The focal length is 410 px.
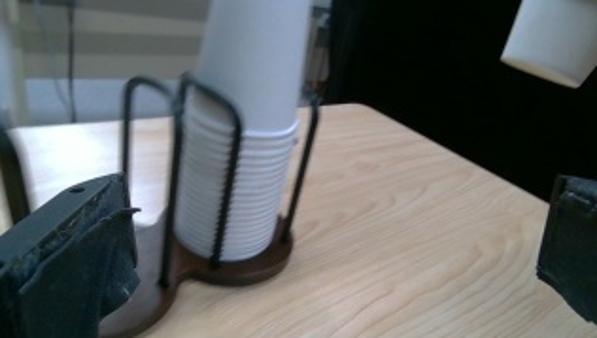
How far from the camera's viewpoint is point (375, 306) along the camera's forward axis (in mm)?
297

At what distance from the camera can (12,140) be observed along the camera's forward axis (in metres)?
0.163

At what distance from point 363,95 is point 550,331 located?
129.3cm

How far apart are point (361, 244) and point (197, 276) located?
0.496 ft

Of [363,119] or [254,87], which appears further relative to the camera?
[363,119]

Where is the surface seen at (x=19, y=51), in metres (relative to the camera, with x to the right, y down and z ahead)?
(-0.871, -0.366, 1.276)

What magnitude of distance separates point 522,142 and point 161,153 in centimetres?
96.4

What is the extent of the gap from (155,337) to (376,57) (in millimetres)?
1371

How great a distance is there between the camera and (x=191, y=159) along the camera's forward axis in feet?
0.860

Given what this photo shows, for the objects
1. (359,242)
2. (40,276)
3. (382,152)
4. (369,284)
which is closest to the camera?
(40,276)

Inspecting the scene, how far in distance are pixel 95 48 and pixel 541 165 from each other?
1414 mm

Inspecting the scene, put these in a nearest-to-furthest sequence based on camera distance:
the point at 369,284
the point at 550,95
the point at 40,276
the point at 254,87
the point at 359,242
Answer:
the point at 40,276 → the point at 254,87 → the point at 369,284 → the point at 359,242 → the point at 550,95

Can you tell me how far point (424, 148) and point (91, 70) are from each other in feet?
4.129

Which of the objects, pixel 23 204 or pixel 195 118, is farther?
pixel 195 118

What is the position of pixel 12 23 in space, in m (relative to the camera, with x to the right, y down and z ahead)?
(-0.862, -0.438, 1.230)

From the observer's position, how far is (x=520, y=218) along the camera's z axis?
479 millimetres

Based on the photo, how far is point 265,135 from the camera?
250mm

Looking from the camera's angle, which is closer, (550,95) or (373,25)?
(550,95)

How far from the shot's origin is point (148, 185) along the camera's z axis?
37.0 cm

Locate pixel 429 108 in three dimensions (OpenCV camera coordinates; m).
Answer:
(0.412, -0.189, 1.297)

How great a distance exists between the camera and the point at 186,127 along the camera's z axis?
262mm

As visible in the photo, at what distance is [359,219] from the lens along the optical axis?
0.398m

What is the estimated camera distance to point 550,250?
87 mm
